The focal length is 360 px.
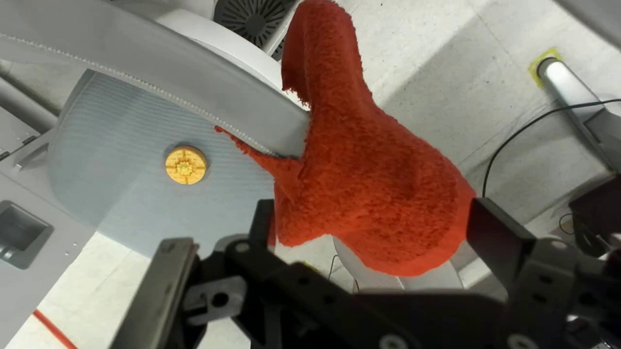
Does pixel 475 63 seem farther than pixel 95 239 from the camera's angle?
No

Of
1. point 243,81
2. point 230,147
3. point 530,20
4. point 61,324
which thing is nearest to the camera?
point 243,81

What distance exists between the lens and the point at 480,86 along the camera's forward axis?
3.459 ft

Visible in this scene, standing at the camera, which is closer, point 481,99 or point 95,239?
point 481,99

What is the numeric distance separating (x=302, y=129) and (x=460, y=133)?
1.068 meters

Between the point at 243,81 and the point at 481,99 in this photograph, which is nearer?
the point at 243,81

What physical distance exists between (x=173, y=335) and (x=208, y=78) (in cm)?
11.3

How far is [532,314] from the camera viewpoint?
8.3 cm

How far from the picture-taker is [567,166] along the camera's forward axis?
1.183 metres

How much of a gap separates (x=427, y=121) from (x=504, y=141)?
267 mm

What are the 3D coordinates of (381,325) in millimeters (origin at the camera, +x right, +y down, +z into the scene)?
(16, 33, 78)

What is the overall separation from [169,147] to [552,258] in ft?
2.138

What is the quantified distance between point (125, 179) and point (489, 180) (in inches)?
42.95

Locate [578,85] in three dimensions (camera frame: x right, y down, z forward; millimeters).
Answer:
(757, -251, 1003)

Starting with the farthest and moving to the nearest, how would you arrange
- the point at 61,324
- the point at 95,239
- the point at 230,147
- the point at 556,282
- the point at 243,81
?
the point at 61,324, the point at 95,239, the point at 230,147, the point at 243,81, the point at 556,282

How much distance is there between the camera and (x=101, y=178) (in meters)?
0.687

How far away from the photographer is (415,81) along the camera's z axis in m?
1.047

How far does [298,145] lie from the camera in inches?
7.15

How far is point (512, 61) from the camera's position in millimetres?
1022

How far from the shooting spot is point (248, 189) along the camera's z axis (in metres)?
0.709

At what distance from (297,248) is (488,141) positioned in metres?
0.759

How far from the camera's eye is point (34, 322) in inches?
57.73

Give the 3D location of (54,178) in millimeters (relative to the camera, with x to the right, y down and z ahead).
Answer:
(-487, 7, 679)
